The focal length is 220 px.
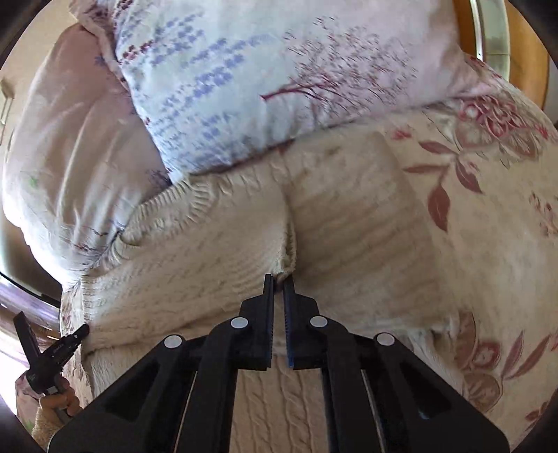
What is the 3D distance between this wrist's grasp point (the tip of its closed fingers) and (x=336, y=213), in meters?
0.058

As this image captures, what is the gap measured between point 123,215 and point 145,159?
0.091 meters

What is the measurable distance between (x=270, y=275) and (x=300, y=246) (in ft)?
0.096

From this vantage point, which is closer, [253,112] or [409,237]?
[409,237]

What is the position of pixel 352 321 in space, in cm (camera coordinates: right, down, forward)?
(3.8, 4.9, 10.0)

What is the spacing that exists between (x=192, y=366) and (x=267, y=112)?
0.591ft

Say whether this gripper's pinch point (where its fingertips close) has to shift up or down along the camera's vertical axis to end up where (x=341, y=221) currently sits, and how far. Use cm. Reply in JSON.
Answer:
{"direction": "up", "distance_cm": 4.0}

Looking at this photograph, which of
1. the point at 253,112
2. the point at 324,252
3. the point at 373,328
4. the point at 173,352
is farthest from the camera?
the point at 253,112

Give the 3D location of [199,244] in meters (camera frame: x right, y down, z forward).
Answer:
(-0.071, 0.017, 0.185)

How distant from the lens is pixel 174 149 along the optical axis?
0.629 ft

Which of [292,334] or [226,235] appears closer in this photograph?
[292,334]

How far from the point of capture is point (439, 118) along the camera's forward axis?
0.483 feet

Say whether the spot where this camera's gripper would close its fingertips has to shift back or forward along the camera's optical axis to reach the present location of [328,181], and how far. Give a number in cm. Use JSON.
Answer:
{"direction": "forward", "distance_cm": 2.2}

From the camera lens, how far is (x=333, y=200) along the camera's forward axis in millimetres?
142

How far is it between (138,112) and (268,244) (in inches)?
7.97

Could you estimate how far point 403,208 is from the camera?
0.112m

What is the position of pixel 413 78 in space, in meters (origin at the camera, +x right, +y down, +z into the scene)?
(0.117, -0.128, 0.126)

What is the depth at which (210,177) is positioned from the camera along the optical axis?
0.690 ft

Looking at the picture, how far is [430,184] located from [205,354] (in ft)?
0.559

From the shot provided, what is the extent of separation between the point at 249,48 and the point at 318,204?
137 millimetres

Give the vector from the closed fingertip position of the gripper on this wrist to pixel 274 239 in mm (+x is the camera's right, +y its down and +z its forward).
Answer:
(-4, -28, 18)

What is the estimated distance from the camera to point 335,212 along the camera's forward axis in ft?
0.450

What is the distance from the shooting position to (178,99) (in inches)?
6.22

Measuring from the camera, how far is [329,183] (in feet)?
0.492

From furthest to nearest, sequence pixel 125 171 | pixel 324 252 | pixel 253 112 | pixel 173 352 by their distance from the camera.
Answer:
pixel 125 171 → pixel 253 112 → pixel 324 252 → pixel 173 352

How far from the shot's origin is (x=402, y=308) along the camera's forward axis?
0.284ft

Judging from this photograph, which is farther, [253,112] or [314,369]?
[253,112]
